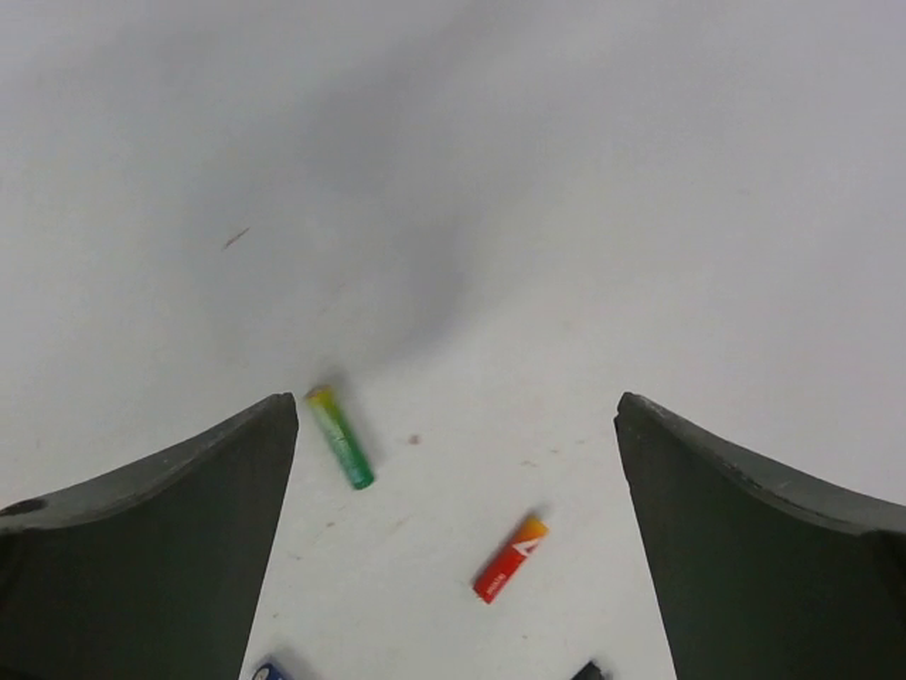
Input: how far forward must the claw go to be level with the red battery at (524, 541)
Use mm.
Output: 7 millimetres
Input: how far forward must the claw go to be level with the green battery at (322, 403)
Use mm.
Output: 34 millimetres
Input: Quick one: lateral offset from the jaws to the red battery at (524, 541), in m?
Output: right by 0.031 metres
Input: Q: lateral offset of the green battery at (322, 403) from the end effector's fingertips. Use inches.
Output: left by 2.0 inches
